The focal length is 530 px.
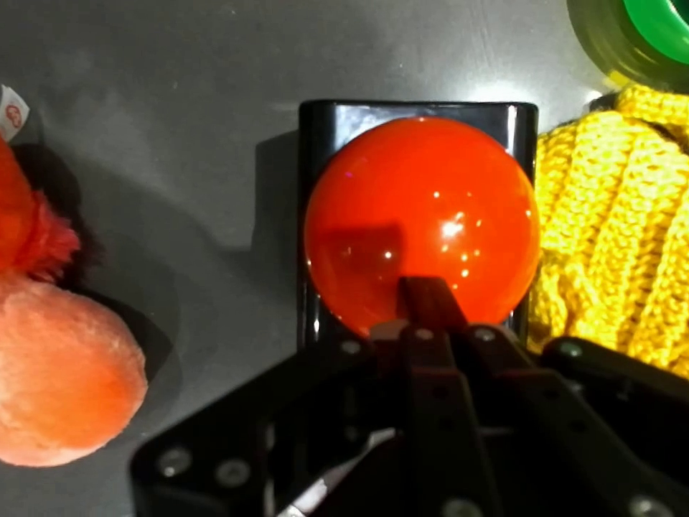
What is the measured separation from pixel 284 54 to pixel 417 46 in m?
0.070

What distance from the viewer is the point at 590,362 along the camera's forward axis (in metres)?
0.117

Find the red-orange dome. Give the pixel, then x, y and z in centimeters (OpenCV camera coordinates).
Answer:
(423, 202), at (2.6, -1.8, 17.2)

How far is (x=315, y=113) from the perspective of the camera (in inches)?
8.00

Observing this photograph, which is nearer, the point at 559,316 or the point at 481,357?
the point at 481,357

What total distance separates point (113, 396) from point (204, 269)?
3.19 inches

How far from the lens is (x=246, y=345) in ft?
0.978

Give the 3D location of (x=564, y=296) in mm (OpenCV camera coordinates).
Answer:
(89, 16, 215)

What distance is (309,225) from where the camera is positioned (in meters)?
0.191

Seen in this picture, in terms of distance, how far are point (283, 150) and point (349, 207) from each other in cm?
11.9

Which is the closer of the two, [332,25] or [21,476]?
[332,25]

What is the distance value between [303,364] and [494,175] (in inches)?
4.01

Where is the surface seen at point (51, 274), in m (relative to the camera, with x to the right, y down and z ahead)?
(-0.149, 0.008, 0.265)

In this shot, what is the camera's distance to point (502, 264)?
0.178 metres

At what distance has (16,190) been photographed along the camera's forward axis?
0.795 ft

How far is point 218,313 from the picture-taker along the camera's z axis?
0.969ft

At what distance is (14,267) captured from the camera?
24.8cm
